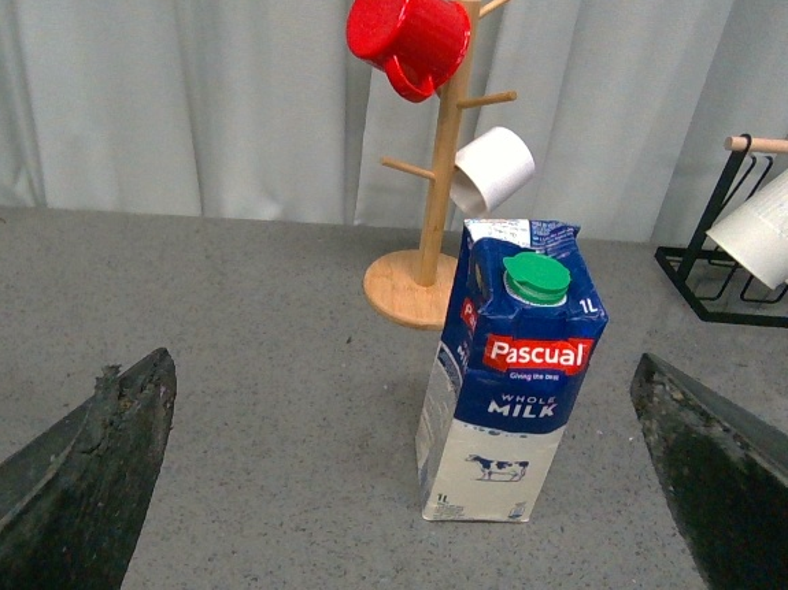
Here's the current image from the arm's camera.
[request] If this photo were flipped left to right, would the green cap located at (539, 281) appear to the left or right of the wooden mug tree?
[reply] Left
[request] Suppose a lens blur is added that grows stronger with distance from the camera. Which of the wooden mug tree or the green cap located at (539, 281) would be more blurred?
[reply] The wooden mug tree
[request] Suppose a gap were cut just big enough for the green cap located at (539, 281) to drop through. Could the red mug be dropped through it?
[reply] No
[request] Is the arm less likely to bump nearby things while moving the red mug than while moving the green cap located at (539, 281)?
[reply] No
[request] If the green cap located at (539, 281) and the red mug swapped places, on which side of the red mug would the green cap located at (539, 281) then be in the image, left or right?
[reply] Left
[request] If the true camera distance of the green cap located at (539, 281) were mistakenly recorded as the distance of the white cup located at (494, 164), would the recorded value for the white cup be too low or too high?
[reply] Too low
